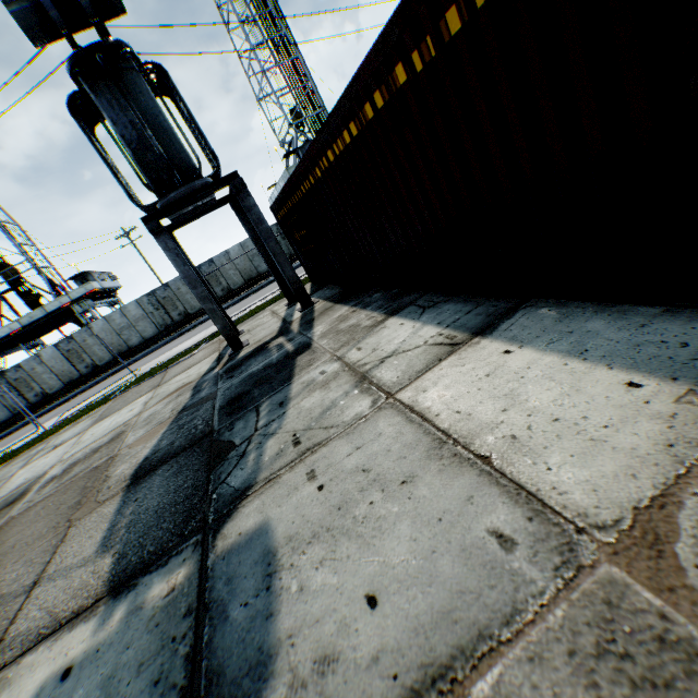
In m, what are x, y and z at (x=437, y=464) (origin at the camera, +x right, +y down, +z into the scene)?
(0.60, 0.77, 2.34)

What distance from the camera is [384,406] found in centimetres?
328

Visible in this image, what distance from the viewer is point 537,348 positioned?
2.90 metres

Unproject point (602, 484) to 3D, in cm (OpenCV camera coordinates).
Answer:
(124, 66, 171)

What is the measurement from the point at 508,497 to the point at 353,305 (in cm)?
555

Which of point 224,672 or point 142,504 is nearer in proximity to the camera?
point 224,672

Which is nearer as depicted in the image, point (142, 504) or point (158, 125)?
point (142, 504)

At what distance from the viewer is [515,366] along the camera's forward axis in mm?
2832

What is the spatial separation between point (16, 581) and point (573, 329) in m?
6.21

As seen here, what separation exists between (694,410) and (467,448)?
1.18 metres

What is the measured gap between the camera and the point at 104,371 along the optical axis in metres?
25.6

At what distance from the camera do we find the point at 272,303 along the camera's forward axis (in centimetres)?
1388

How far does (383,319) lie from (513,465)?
3.66 m

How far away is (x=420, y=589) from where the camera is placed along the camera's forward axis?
5.57 ft

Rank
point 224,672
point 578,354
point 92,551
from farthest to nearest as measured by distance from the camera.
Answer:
point 92,551
point 578,354
point 224,672

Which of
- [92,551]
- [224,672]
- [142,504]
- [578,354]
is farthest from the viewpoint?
[142,504]

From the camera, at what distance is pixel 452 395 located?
292 cm

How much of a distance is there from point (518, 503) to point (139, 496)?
14.0 feet

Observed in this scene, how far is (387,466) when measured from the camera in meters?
2.55

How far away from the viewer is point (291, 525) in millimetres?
2512

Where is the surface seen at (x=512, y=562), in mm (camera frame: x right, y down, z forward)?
(749, 980, 1604)

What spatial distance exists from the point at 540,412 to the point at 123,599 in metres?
3.39

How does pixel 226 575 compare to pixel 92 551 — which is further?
pixel 92 551
